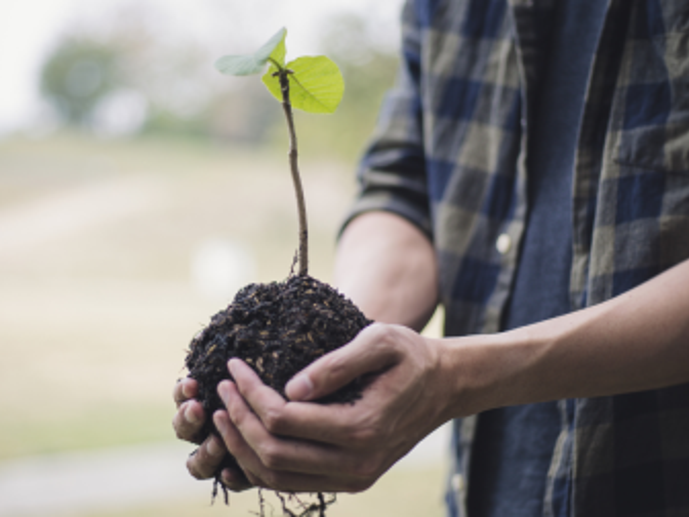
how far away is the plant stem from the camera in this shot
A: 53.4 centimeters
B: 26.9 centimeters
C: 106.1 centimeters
A
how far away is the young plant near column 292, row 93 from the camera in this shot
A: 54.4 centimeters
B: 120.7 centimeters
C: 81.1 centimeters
A
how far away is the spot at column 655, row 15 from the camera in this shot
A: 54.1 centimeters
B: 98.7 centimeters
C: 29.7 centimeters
A
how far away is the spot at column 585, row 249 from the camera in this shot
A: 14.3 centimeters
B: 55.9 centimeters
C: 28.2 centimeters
B
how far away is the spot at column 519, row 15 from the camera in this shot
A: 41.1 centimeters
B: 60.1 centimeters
B
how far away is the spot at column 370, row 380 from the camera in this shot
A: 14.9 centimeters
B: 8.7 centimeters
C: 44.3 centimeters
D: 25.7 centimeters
C
